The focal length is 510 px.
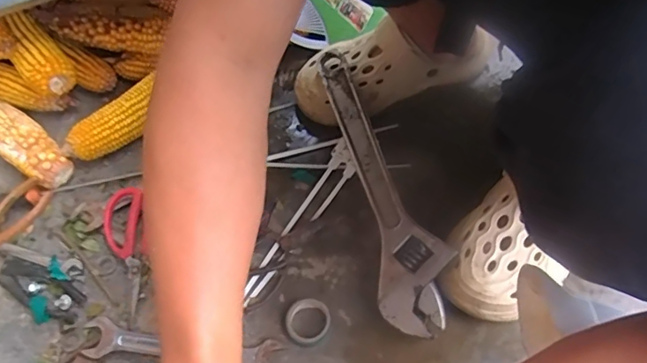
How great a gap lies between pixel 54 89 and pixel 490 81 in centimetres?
58.2

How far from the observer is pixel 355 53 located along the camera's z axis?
0.679m

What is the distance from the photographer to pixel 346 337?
54.1cm

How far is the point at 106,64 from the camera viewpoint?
68.9cm

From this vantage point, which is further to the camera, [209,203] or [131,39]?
[131,39]

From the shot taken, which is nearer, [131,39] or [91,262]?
[91,262]

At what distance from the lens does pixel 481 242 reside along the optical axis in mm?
541

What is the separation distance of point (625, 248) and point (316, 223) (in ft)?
1.327

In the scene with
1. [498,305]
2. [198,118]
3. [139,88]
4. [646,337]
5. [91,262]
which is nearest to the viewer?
[646,337]

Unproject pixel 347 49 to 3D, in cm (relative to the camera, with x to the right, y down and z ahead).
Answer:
(3.3, -17.7, 68.9)

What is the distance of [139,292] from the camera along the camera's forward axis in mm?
560

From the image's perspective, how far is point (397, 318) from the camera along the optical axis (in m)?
0.532

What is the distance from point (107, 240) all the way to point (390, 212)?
1.052 feet

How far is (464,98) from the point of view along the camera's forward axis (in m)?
0.699

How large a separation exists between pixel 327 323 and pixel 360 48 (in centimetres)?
35.7

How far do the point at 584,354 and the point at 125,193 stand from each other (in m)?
0.512

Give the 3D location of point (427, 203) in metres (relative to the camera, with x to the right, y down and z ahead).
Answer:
(0.125, 0.026, 0.620)

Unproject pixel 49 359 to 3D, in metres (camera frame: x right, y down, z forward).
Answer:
(-0.283, 0.184, 0.528)

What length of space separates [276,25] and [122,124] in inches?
14.80

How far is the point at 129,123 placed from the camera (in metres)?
0.639

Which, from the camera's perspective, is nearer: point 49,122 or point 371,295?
point 371,295

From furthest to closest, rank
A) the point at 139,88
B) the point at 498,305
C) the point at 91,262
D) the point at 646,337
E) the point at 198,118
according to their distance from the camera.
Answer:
the point at 139,88 > the point at 91,262 > the point at 498,305 > the point at 198,118 > the point at 646,337

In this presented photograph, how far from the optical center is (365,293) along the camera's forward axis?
0.570 m
